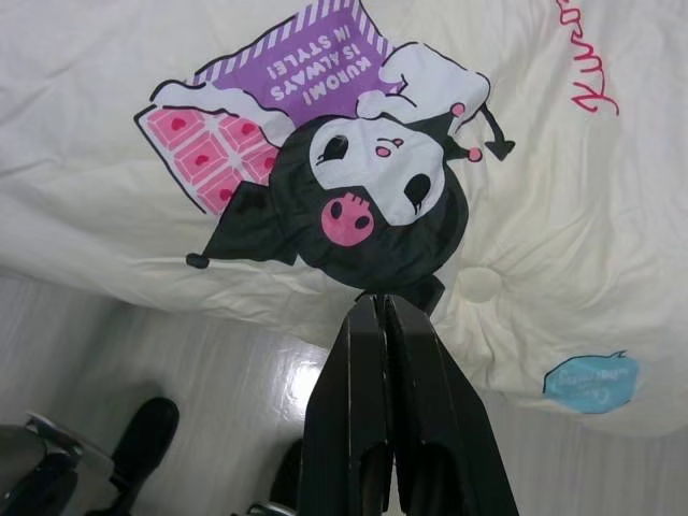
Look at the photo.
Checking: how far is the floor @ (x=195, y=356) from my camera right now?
71 cm
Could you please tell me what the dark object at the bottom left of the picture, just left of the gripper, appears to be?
It appears to be a black shoe on someone's foot.
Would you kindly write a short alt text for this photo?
A black gripper points towards a cream padded cloth printed with a Kuromi cartoon character, above a shiny grey floor.
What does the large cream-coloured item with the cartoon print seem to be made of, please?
It seems to be made of soft, padded fabric.
